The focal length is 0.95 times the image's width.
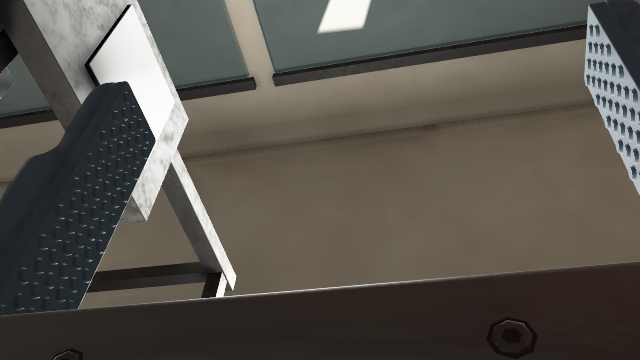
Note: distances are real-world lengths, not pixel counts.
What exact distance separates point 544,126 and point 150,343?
342.3 centimetres

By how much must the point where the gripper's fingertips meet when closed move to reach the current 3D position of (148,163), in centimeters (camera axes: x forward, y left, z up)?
(140.7, 44.3, 1.7)

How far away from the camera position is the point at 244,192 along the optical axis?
339.6 cm

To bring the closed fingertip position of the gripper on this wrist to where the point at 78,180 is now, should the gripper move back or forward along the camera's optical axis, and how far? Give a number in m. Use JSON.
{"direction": "back", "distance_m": 0.023}

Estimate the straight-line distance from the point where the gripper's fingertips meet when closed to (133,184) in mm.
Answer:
60

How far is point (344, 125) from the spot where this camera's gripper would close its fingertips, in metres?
3.404

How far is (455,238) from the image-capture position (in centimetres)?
279.5

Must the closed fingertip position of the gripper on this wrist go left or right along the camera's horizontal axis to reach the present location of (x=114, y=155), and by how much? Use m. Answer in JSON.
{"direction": "left", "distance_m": 0.056}

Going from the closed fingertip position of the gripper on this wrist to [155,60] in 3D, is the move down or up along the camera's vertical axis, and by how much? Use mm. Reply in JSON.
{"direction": "up", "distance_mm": 295}

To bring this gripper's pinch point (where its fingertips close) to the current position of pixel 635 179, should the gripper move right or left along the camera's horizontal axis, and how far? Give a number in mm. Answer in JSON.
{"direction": "right", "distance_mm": 53}

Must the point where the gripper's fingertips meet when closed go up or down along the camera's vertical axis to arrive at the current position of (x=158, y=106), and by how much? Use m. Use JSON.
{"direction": "up", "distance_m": 0.170}

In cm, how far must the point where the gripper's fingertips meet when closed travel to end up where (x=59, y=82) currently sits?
124.8

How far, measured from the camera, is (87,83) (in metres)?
1.328

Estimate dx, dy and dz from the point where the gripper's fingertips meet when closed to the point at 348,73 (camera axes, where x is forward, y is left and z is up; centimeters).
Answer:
(311.8, -14.5, 54.3)

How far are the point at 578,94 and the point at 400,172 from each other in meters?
1.053

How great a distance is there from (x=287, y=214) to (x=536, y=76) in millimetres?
1501

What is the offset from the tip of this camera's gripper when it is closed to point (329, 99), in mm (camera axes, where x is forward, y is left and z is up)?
(3281, -46, 426)

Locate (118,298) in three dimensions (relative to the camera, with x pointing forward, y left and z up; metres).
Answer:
(2.981, 0.980, -0.576)

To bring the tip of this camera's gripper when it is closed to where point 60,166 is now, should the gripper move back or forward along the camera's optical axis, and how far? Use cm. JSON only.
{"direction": "back", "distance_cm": 2.1}

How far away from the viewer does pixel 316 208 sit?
3162 millimetres
